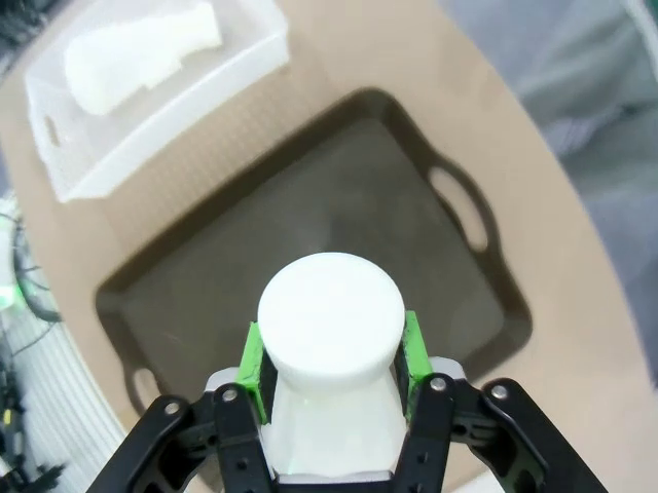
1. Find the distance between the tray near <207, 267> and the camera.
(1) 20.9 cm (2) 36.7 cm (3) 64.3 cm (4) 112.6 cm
2
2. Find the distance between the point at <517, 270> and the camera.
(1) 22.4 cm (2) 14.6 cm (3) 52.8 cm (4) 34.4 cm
4
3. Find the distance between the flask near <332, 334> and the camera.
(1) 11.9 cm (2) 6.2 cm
1
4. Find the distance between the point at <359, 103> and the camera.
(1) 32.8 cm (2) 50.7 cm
1
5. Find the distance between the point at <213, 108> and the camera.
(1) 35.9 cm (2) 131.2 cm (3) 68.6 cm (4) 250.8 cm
1
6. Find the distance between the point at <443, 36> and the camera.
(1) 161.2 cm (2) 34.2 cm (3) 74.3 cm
2
